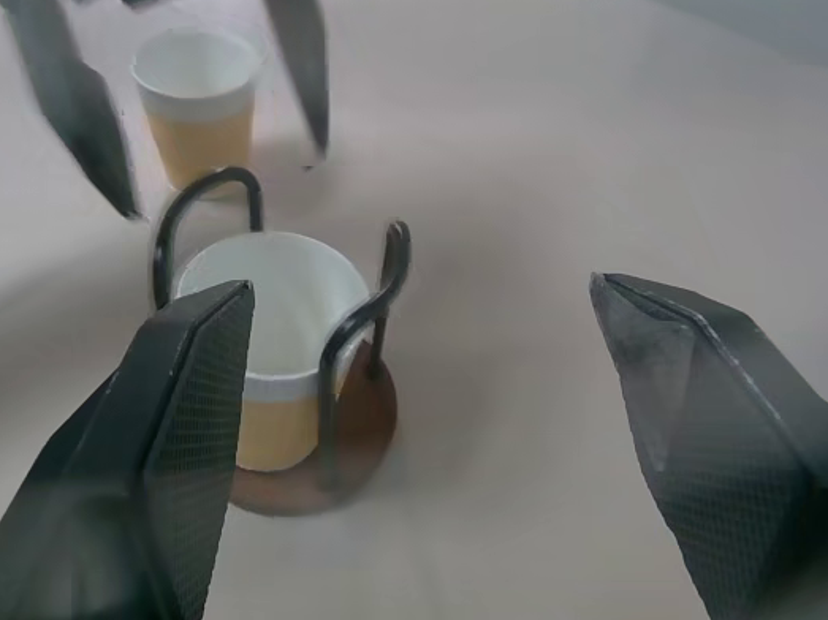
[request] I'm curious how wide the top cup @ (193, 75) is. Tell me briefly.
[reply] Approximately 65 mm.
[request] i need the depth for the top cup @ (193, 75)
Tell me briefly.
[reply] About 374 mm.
